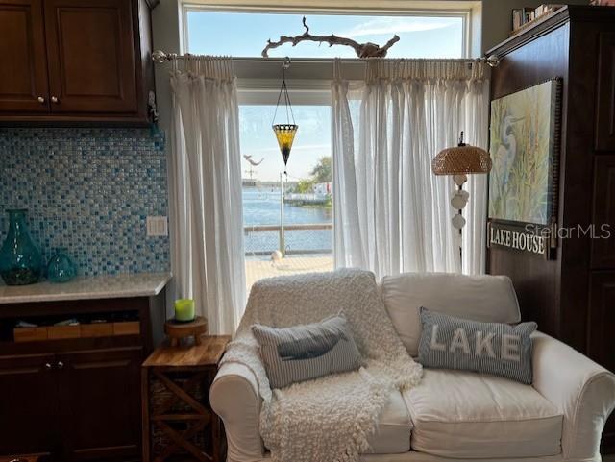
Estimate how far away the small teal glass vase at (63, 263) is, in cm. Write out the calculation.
Opposite edges: (61, 247), (61, 283)
Real size ≈ 19.5 cm
Size in pixels = 283 − 247 = 36 px
Focal length ≈ 420 px
Distance = focal length × real size ÷ size in pixels = 420 × 19.5 ÷ 36 = 227.5 cm
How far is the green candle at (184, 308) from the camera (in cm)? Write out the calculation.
Opposite edges: (184, 298), (184, 321)
Real size ≈ 12.5 cm
Size in pixels = 321 − 298 = 23 px
Distance = focal length × real size ÷ size in pixels = 420 × 12.5 ÷ 23 = 228.3 cm
